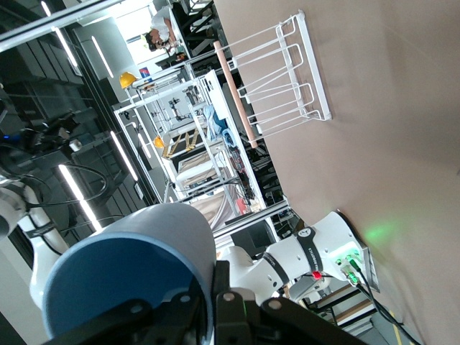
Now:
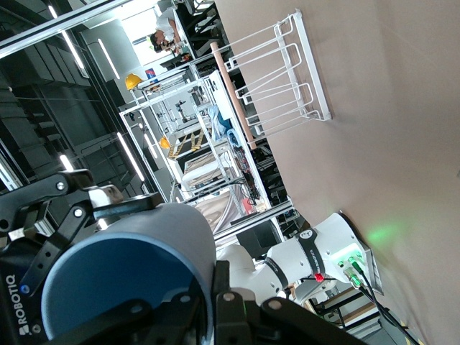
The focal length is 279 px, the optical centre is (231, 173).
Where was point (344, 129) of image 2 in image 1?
[345, 129]
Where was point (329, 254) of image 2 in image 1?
[327, 252]
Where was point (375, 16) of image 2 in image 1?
[380, 18]
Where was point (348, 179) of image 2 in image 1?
[347, 178]
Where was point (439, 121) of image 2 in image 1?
[441, 121]
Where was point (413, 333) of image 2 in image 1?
[409, 329]
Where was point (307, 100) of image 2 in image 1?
[308, 101]
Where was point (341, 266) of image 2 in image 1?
[339, 264]
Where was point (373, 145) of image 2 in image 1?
[373, 144]
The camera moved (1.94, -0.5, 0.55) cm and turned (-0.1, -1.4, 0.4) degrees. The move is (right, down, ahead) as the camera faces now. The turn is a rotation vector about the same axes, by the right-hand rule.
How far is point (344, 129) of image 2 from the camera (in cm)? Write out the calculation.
In image 1: (345, 129)
Lens distortion: small
Without the rotation = (345, 129) rotated by (0.1, 1.4, -0.4) degrees = (353, 127)
Parallax in x = 353 − 344 = 9 px, too small to triangulate
Estimated depth ≈ 59.3 cm
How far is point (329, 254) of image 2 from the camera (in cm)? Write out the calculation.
In image 1: (327, 252)
Lens distortion: small
Without the rotation = (327, 252) rotated by (0.1, 1.4, -0.4) degrees = (335, 251)
Parallax in x = 335 − 329 = 6 px, too small to triangulate
Estimated depth ≈ 77.9 cm
